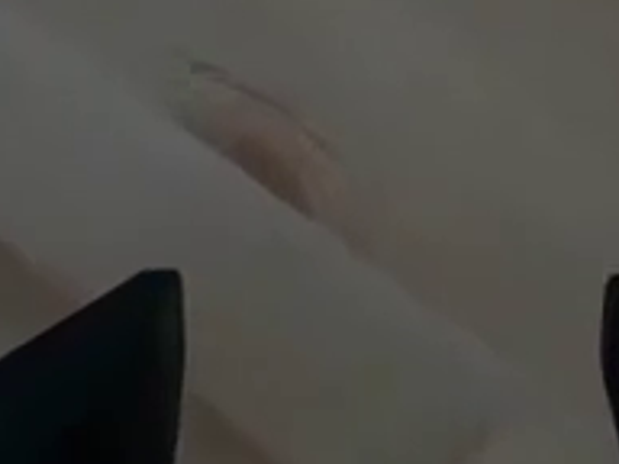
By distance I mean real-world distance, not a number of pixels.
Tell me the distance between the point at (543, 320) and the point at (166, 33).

About 102mm.

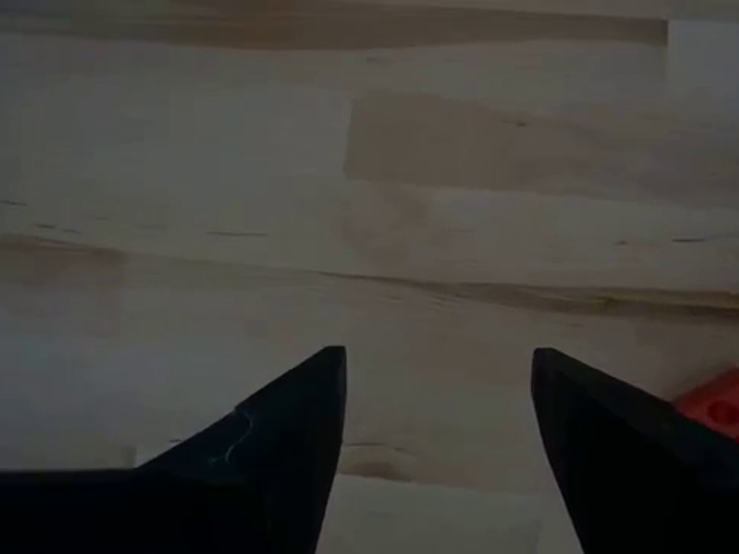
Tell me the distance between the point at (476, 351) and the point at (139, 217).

About 180mm.

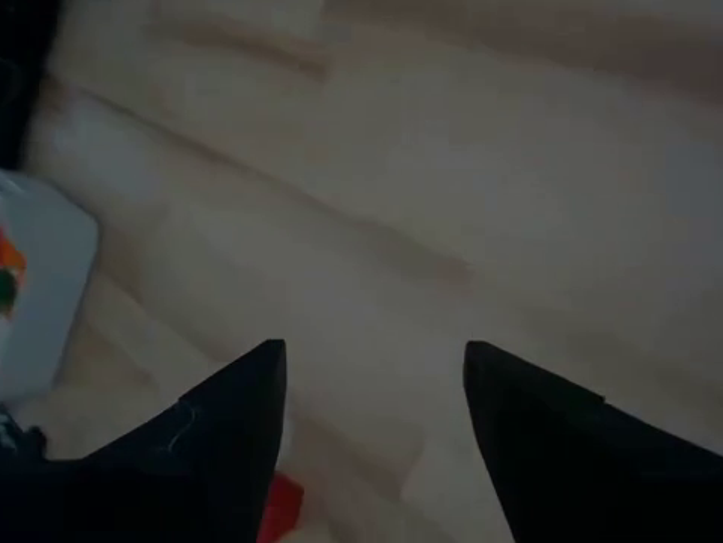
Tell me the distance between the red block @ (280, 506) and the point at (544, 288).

About 207mm.

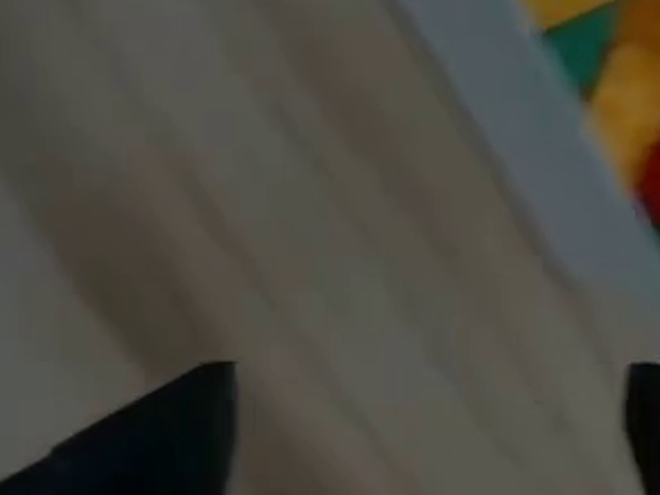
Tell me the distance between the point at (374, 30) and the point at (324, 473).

About 162mm.

